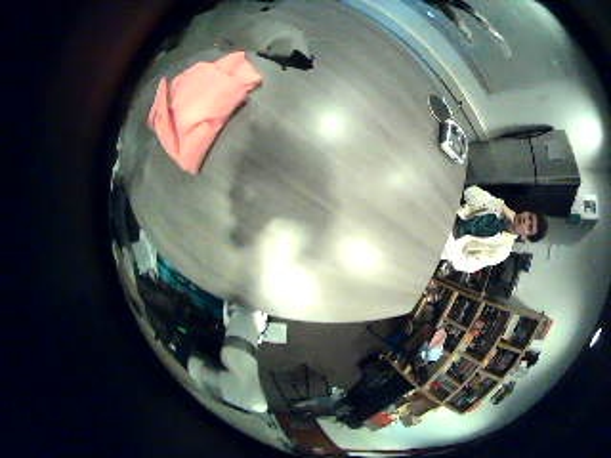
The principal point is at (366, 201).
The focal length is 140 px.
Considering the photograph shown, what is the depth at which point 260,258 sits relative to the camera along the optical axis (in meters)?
0.253

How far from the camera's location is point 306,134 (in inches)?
11.76

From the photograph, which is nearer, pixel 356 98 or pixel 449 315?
pixel 356 98

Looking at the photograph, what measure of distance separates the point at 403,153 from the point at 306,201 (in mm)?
328

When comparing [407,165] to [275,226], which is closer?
[275,226]

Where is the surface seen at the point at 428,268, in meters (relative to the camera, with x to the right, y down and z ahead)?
(0.251, 0.268, 0.519)

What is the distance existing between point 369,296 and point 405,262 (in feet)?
0.536

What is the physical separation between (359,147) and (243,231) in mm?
341

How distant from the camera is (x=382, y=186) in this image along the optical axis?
0.402 m

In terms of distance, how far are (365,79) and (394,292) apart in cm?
71.6

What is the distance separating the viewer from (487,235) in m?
0.746

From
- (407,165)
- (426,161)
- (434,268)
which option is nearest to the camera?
(407,165)

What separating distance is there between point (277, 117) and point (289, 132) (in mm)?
49

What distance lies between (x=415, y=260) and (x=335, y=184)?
38.2 centimetres

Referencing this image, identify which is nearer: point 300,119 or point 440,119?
point 300,119

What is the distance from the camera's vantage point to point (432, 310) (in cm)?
151.0

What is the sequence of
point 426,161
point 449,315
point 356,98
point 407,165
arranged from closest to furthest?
point 356,98 → point 407,165 → point 426,161 → point 449,315

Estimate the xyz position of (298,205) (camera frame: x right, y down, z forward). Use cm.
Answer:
(-14.8, 0.7, 29.6)

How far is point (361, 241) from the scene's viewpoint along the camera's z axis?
372 millimetres

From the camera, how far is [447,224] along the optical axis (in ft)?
1.891

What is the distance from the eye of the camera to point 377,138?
1.286 ft

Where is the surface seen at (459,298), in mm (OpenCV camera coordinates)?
(1225, 1281, 1445)

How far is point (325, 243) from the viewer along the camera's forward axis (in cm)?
32.5
